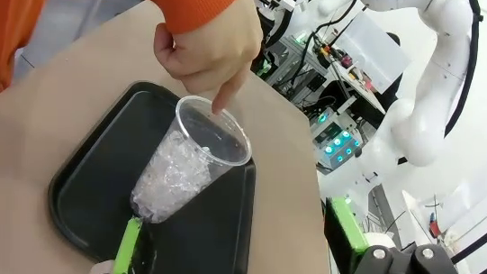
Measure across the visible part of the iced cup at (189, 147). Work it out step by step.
True size ~ 14.1 cm
Edges: (135, 186), (233, 117)
Size in pixels = sqrt((233 - 135)**2 + (186 - 117)**2) = 120 px
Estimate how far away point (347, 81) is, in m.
2.484
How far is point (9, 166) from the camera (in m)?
0.298
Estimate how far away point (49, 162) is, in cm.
33.8
